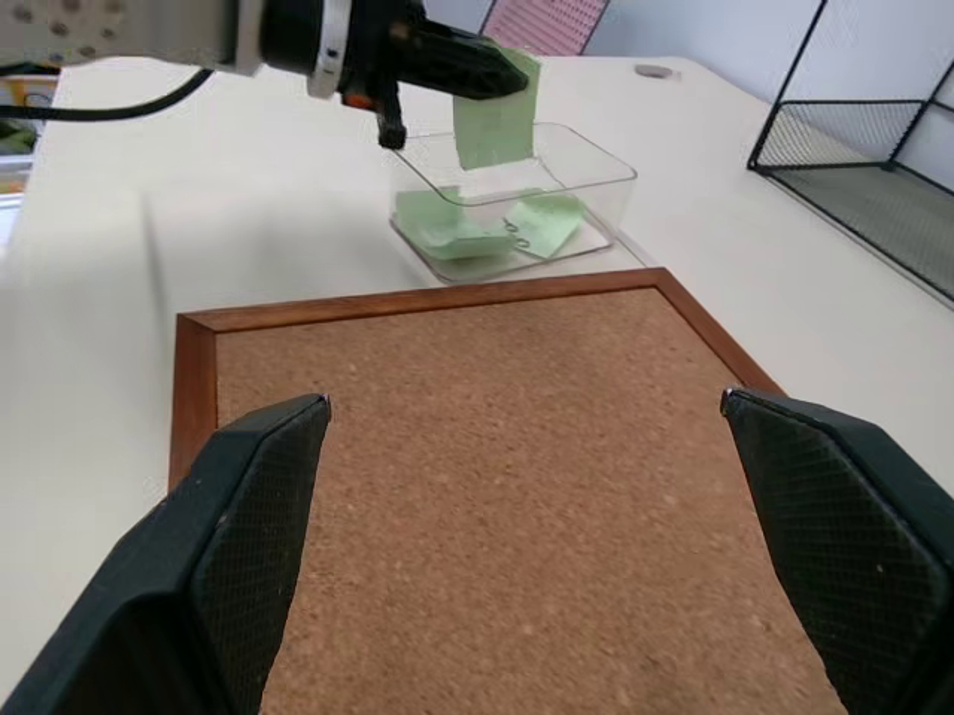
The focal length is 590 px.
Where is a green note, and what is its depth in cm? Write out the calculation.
Position in the image: (497, 127)
Endpoints: (453, 103), (533, 110)
Size in the image = √((533 − 453)² + (110 − 103)²) = 80 px
Physical size ≈ 4.6 cm
Distance from the camera = focal length × physical size / size in the image = 590 × 4.6 / 80 = 33.9 cm
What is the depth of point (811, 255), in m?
0.44
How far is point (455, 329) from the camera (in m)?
0.31
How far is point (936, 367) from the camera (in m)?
0.36
